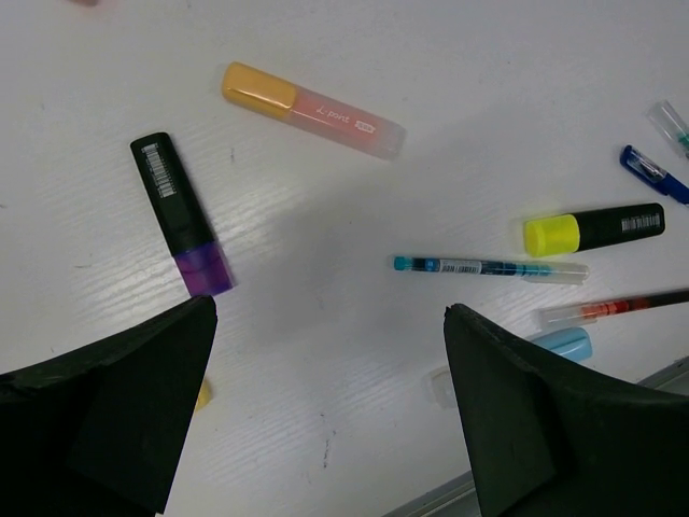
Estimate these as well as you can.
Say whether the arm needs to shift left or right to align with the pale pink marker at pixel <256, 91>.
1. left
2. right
1.
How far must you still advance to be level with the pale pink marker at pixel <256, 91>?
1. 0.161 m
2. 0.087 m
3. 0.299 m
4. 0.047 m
1.
